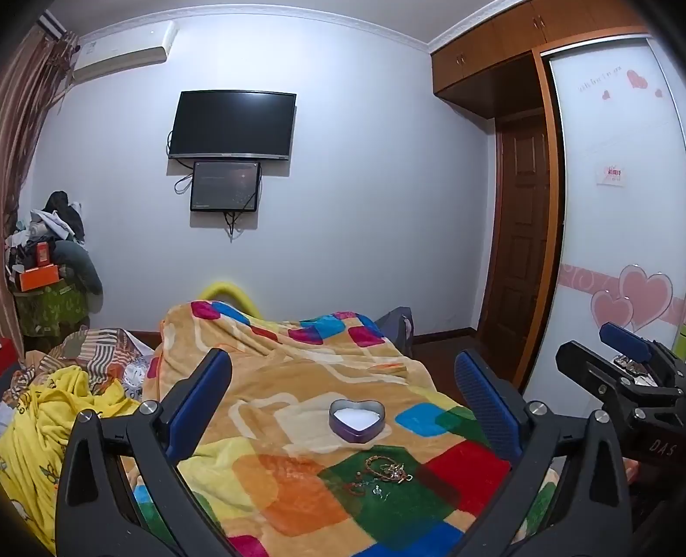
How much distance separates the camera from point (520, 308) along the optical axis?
1.728 metres

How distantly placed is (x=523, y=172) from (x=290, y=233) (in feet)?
5.973

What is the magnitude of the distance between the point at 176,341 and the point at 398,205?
5.109ft

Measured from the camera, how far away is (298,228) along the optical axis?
1.572m

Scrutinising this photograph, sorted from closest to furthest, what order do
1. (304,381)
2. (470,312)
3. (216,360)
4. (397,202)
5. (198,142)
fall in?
(216,360)
(304,381)
(198,142)
(397,202)
(470,312)

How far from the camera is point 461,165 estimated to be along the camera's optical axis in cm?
186.3

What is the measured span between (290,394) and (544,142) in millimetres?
2223

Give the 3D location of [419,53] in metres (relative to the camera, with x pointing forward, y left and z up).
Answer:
(1.523, -0.623, 1.831)

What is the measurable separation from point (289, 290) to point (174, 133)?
1207 mm

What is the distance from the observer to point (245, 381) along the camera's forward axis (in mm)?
509

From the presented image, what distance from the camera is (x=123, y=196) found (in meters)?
1.146

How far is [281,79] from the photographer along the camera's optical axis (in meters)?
1.303

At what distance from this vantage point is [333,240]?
1658 mm

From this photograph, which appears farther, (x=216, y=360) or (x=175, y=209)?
(x=175, y=209)

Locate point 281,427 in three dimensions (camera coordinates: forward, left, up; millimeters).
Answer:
(406, 106, -259)

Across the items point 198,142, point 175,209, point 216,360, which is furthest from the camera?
point 175,209

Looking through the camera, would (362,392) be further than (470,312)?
No

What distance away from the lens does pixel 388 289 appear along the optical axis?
1.873m

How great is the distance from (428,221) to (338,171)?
0.764 metres

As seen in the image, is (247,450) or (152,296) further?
(152,296)

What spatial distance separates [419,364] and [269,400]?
49.1 centimetres

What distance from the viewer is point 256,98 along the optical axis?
1.228 m

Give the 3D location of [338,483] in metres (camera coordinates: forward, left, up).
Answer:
(0.286, 0.006, -0.281)
